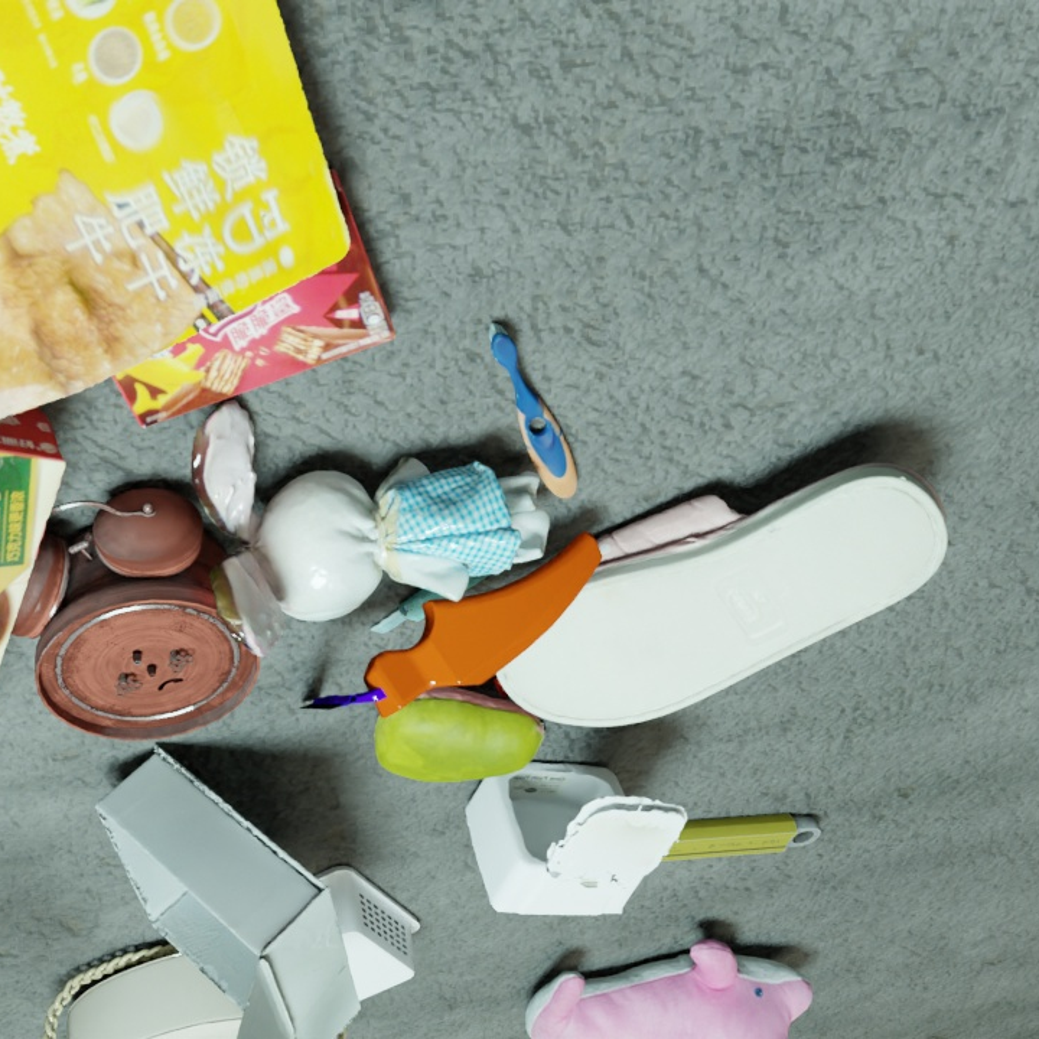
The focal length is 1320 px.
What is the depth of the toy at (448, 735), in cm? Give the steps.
Opposite edges: (373, 735), (544, 735)
Actual size across the line of sight ~ 11.0 cm
Size in the image = 544 - 373 = 171 px
Depth = focal length * actual size / size in the image = 1320 * 11.0 / 171 = 84.9 cm
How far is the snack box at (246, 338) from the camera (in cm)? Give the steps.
Opposite edges: (114, 379), (378, 284)
Actual size across the line of sight ~ 13.1 cm
Size in the image = sqrt((378 - 114)**2 + (379 - 284)**2) = 281 px
Depth = focal length * actual size / size in the image = 1320 * 13.1 / 281 = 61.5 cm
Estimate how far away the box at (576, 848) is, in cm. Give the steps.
Opposite edges: (465, 820), (688, 820)
Actual size across the line of sight ~ 15.0 cm
Size in the image = 688 - 465 = 223 px
Depth = focal length * actual size / size in the image = 1320 * 15.0 / 223 = 88.8 cm
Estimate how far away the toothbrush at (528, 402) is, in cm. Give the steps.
Opposite edges: (491, 323), (570, 497)
Actual size across the line of sight ~ 10.2 cm
Size in the image = sqrt((570 - 491)**2 + (497 - 323)**2) = 191 px
Depth = focal length * actual size / size in the image = 1320 * 10.2 / 191 = 70.5 cm
